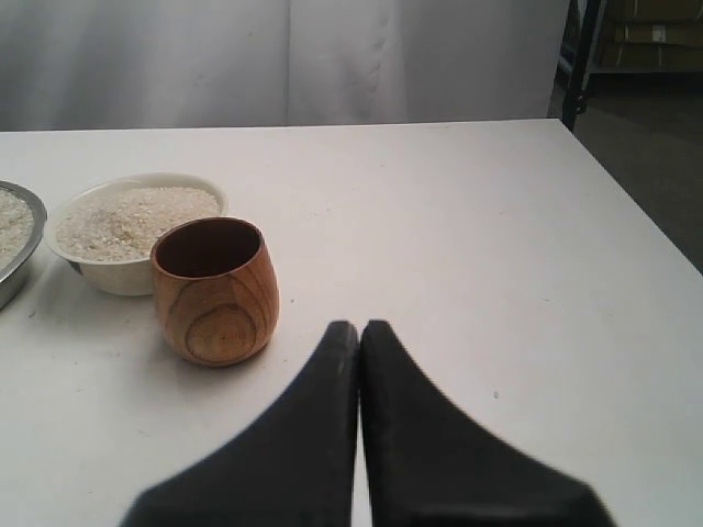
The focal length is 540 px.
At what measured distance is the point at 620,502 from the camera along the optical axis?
0.271m

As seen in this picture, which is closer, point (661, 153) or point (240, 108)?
point (240, 108)

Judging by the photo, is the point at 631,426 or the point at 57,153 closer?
the point at 631,426

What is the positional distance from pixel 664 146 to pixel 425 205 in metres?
1.840

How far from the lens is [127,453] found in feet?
0.964

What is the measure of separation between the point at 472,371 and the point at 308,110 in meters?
0.586

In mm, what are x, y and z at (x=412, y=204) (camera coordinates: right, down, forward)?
(58, -35, 512)

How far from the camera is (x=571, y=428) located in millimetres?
307

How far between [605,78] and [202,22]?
2.334m

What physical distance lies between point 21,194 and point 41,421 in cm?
21.9

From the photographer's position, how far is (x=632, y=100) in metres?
2.375

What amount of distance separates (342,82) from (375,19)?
3.92 inches

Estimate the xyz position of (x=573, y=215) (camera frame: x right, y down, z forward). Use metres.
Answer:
(0.203, -0.023, 0.495)

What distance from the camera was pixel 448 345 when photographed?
14.20 inches

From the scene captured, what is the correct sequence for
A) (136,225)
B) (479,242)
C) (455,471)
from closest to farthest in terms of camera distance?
(455,471), (136,225), (479,242)

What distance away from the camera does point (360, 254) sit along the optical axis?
0.446 m

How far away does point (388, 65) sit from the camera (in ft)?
2.626

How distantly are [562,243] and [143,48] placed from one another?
650mm

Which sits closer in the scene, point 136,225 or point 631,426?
point 631,426

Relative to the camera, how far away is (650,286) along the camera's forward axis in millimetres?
413

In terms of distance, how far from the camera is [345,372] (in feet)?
0.318

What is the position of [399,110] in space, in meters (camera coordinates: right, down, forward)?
(0.074, -0.202, 0.836)

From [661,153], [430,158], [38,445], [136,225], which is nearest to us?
[38,445]
